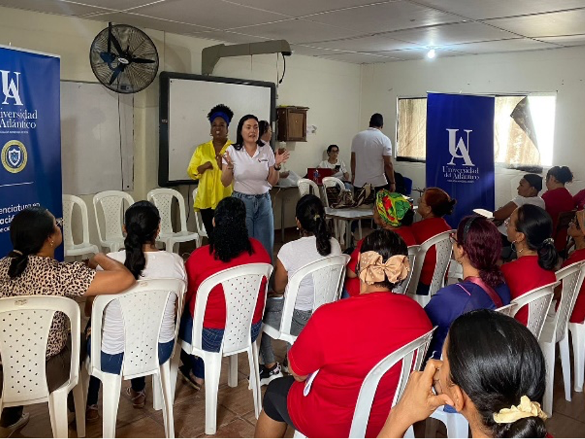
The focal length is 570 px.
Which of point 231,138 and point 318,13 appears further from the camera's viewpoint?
point 231,138

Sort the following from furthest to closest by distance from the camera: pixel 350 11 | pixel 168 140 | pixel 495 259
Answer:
pixel 168 140
pixel 350 11
pixel 495 259

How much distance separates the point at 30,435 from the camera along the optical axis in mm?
2643

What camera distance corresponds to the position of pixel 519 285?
277cm

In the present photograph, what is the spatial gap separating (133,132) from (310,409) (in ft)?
15.7

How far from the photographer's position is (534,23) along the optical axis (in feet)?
17.3

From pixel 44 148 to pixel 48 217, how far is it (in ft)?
5.85

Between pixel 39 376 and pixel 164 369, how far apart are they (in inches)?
21.7

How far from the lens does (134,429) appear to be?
2739 millimetres

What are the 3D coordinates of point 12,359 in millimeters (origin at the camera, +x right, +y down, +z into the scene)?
(-1021, 511, 2118)

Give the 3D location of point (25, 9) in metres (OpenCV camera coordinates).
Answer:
(-2.34, -1.85, 5.10)

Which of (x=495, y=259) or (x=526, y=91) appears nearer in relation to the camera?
(x=495, y=259)

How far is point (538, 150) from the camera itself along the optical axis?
732 cm

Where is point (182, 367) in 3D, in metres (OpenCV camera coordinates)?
(-0.62, 0.84, 3.28)

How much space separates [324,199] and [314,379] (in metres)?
5.35

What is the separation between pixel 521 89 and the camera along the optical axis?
730cm

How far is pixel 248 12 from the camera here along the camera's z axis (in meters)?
4.97

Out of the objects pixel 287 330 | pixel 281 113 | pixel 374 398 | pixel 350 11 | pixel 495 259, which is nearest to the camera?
pixel 374 398

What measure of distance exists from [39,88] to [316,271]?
7.95ft

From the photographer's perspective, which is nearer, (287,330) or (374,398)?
(374,398)

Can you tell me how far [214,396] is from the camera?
8.74ft

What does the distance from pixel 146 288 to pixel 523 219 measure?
188 cm

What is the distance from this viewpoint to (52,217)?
2426 millimetres
